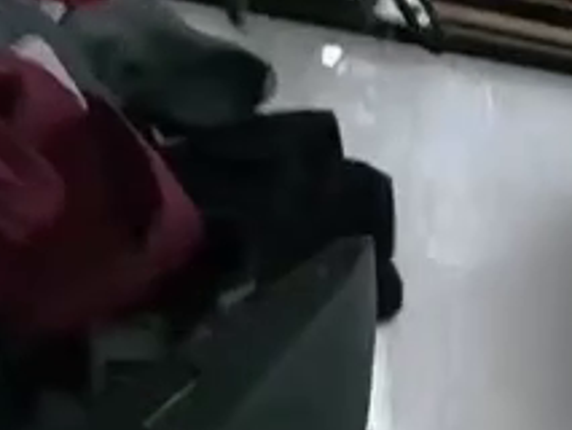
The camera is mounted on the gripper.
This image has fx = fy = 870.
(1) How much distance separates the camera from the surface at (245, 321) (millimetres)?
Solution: 85 millimeters.
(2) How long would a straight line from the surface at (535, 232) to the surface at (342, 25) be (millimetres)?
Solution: 188 millimeters.
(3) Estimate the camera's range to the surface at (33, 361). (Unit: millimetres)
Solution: 384 millimeters.
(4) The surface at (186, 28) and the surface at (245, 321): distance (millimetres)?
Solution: 394 millimeters.
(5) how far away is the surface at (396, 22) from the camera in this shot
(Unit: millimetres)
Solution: 569 millimeters.
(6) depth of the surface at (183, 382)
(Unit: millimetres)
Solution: 73 millimeters.
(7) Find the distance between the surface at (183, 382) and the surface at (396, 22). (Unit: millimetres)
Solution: 522 millimeters.
